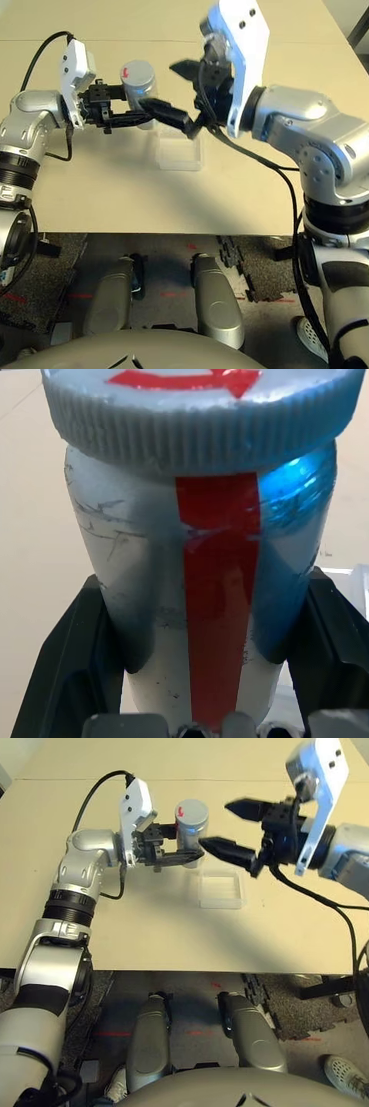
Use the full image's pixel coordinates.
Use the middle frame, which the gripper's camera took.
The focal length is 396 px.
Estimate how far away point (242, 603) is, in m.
0.08
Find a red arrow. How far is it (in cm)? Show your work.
Location: (187, 379)
Opposite edges: (124, 370), (255, 383)
Apparent size = sqrt((255 - 124)**2 + (383 - 370)**2) = 132 px
Actual size ~ 2.1 cm
Distance from the camera = focal length * actual size / apparent size = 396 * 2.1 / 132 = 6.3 cm
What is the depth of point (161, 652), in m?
0.10
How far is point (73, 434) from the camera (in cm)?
6.6
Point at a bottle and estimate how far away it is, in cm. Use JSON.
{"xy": [143, 568], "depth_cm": 7.9}
